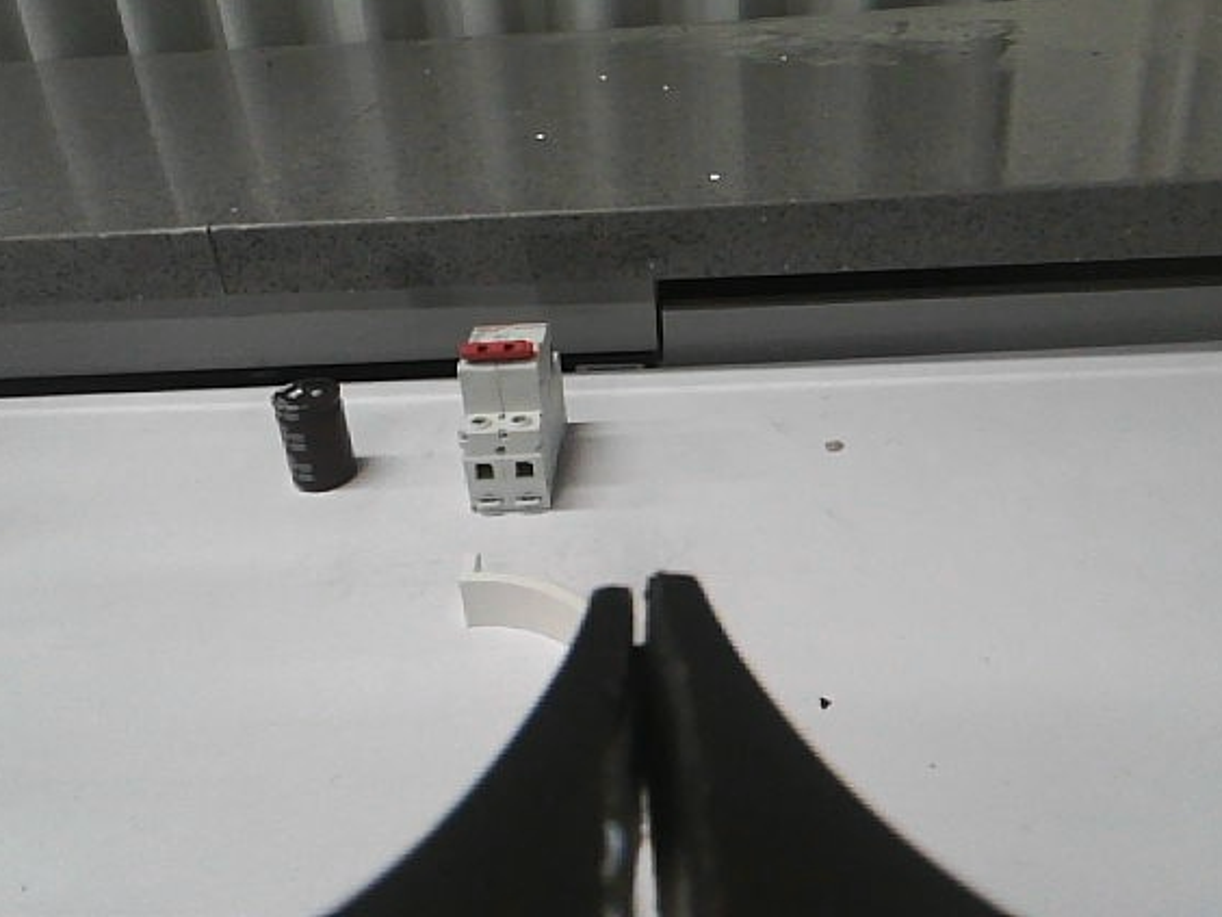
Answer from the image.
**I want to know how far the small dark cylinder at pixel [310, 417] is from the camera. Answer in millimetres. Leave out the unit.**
480

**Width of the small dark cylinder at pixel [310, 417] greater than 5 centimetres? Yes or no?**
no

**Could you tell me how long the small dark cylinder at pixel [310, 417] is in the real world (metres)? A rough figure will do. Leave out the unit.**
0.05

